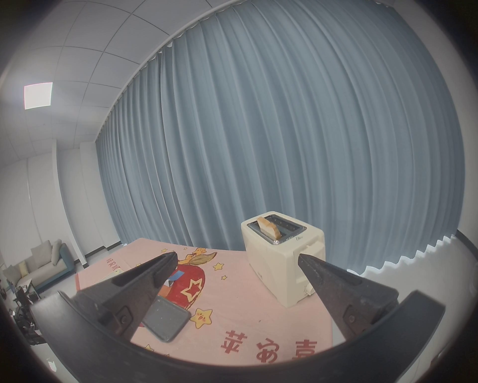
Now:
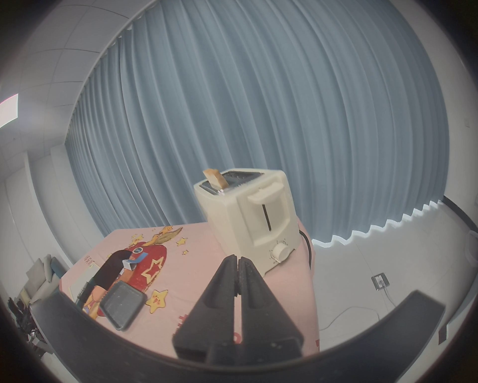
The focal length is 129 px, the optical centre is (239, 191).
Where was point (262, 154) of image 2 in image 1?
[290, 189]
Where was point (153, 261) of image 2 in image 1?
[191, 281]
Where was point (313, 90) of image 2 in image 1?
[342, 132]
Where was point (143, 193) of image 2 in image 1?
[169, 206]
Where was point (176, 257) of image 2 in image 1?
[215, 281]
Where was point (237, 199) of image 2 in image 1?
[293, 254]
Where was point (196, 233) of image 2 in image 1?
[232, 260]
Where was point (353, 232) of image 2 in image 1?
[367, 267]
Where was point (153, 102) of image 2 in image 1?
[191, 125]
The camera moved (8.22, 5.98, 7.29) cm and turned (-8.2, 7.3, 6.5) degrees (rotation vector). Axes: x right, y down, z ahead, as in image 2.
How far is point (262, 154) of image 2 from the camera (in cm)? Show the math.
Match in image 1: (290, 189)
Lens distortion: small
Corrected for the turn = (290, 189) rotated by (8.2, -7.3, -6.5) degrees = (271, 166)
Parallax in y = 166 - 154 = 12 px
Pixels from centre = 166 - 191 = -25 px
Depth = (focal length * move down - pixels from centre * move ahead) / parallax = (129 * 5.98 - (-25) * 7.29) / 12 = (771.42 - (-182.25)) / 12 = 953.67 / 12 = 79.5 cm
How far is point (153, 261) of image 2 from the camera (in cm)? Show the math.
Match in image 1: (191, 281)
Lens distortion: too large to triangulate
Depth by eye ≈ 31.6 cm
